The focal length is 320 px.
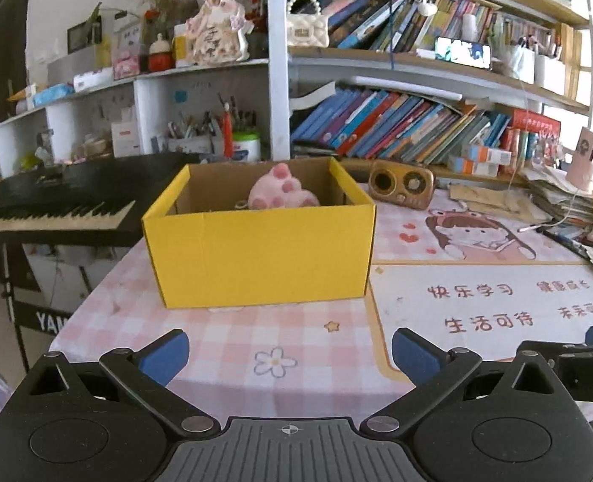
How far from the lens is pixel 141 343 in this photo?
0.962 ft

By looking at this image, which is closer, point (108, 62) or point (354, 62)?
point (354, 62)

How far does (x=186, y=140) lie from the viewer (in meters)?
0.87

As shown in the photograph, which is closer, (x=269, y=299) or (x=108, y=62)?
(x=269, y=299)

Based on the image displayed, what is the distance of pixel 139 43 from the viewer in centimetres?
78.0

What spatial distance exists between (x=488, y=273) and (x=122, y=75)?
3.265 feet

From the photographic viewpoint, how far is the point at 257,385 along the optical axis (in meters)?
0.26

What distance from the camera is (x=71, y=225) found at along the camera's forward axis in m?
0.54

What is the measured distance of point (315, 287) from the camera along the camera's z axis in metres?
0.35

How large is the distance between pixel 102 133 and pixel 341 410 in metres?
1.14

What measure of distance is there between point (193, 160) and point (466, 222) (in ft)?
2.13

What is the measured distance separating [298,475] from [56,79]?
1.42m

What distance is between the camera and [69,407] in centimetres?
5.3

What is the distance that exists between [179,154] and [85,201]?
270 millimetres

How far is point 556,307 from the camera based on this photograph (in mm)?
325

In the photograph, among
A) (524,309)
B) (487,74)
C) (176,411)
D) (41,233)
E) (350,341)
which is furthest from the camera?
(487,74)

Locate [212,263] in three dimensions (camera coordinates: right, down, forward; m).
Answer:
(-0.086, 0.022, 0.319)

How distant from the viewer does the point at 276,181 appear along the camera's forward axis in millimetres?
448

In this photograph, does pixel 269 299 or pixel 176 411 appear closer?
pixel 176 411

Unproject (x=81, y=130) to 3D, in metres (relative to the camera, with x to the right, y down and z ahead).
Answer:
(-0.813, -0.432, 0.952)

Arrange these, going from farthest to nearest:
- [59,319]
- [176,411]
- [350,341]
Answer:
[59,319] > [350,341] > [176,411]

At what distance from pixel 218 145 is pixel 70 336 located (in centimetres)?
72.4

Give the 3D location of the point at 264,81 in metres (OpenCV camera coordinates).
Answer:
(-0.100, -0.505, 0.909)
